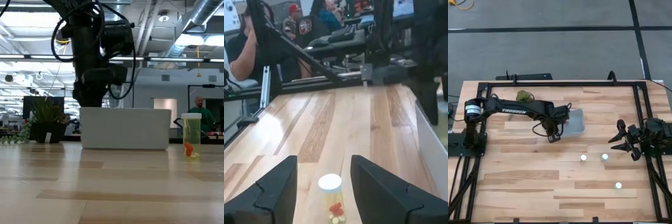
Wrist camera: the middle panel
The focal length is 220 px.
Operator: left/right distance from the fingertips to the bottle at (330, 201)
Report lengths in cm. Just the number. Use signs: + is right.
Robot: 2.1
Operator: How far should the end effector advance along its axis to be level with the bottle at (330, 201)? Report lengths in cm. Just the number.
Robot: 11.5
